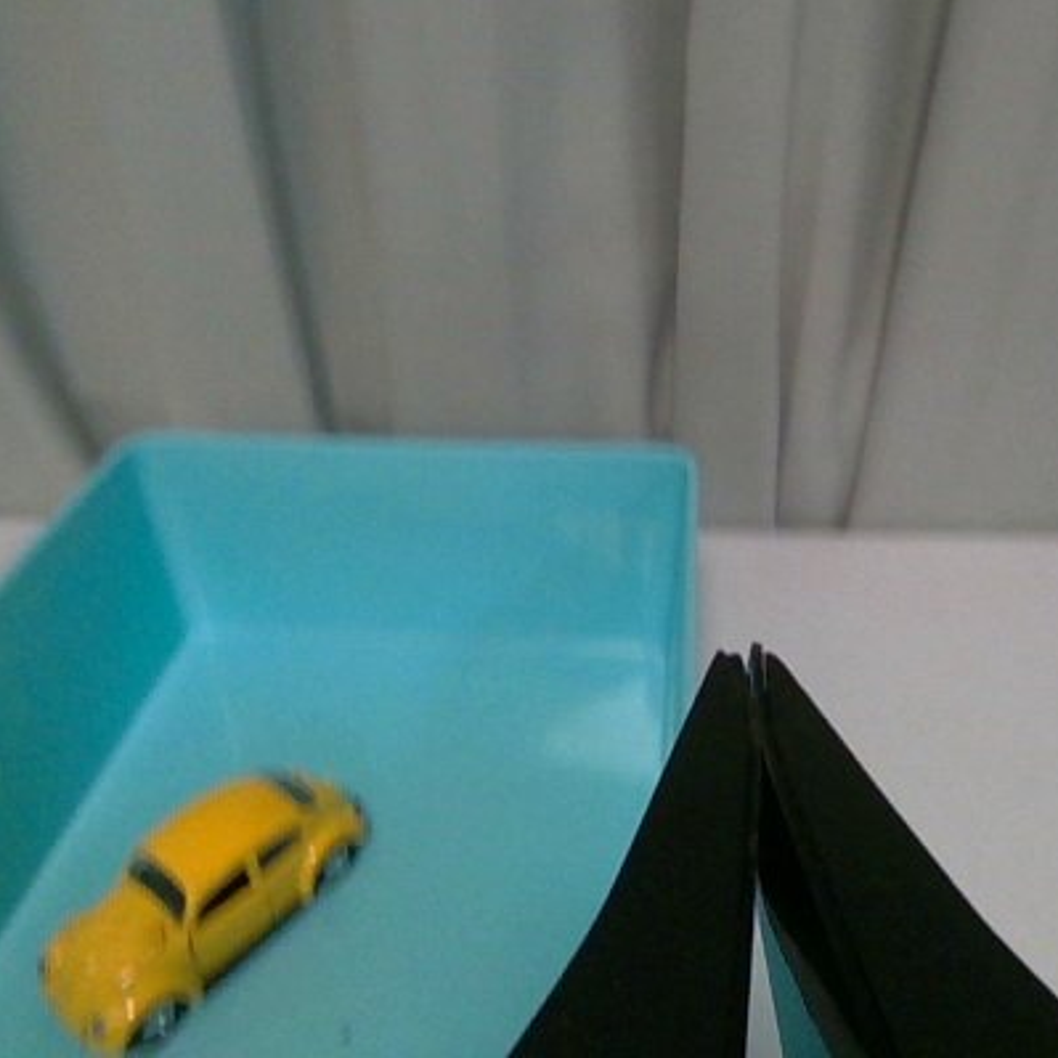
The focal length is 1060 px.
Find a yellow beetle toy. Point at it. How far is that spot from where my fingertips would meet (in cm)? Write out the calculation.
Where the fingertips would meet: at (723, 660), depth ~ 10.2 cm
Yellow beetle toy: at (202, 902), depth ~ 32.0 cm
Forward = object depth - fingertip depth = 32.0 - 10.2 = 21.8 cm
Right of the fingertips ~ -13.9 cm
Down from the fingertips ~ 12.1 cm
Total distance = sqrt(forward**2 + right**2 + down**2) = sqrt(21.8**2 + (-13.9)**2 + 12.1**2) = 28.5 cm
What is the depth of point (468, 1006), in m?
0.331
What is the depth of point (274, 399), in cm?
49.2
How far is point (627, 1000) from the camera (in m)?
0.060
